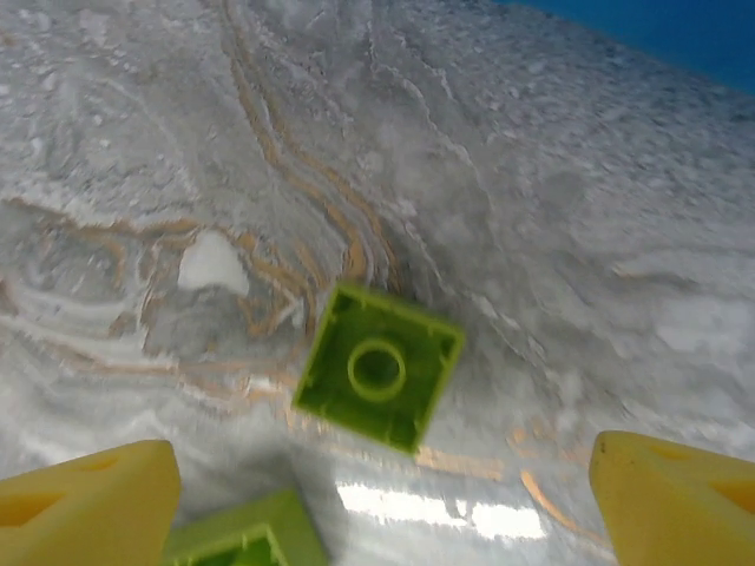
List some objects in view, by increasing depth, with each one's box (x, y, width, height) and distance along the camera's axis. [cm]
- green plastic toy brick: [293, 283, 172, 171]; 11.4 cm
- green plastic toy brick: [162, 489, 166, 77]; 11.5 cm

